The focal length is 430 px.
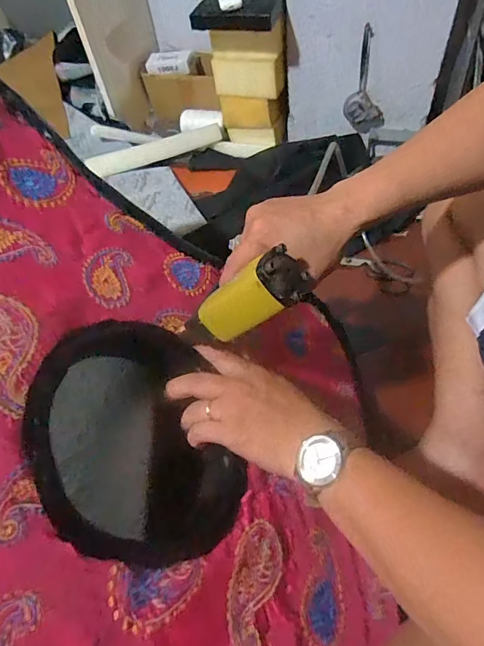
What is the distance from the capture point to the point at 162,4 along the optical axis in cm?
107.7

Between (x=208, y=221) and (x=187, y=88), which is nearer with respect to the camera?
(x=208, y=221)

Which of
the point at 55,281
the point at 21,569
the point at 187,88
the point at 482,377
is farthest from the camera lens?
the point at 187,88

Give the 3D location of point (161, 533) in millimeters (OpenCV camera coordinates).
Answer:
(-65, 169, 364)

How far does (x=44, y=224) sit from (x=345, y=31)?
75.4cm

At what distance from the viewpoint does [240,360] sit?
1.393 ft

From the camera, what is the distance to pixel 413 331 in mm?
751

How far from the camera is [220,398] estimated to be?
40.6 cm

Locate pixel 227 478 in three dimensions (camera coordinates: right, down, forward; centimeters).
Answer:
(-1.3, 13.8, 40.1)

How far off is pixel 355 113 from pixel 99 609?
958 millimetres

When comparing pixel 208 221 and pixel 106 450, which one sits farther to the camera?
pixel 208 221

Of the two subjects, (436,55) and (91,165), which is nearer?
(436,55)

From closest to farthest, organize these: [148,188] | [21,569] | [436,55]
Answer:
[21,569] → [436,55] → [148,188]

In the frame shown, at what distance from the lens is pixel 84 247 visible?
396 mm

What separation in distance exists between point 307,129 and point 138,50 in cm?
51.1

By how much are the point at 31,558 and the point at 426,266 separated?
745 millimetres

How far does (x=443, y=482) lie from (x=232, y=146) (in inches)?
33.91

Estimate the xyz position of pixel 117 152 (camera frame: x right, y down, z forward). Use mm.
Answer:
(-307, -427, 1026)

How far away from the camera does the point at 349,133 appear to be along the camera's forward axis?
3.212 ft

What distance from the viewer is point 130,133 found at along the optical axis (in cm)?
104.3

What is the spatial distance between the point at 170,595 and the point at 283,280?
231mm

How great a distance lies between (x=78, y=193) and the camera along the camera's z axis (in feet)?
1.38

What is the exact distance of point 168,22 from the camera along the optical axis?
3.677 ft
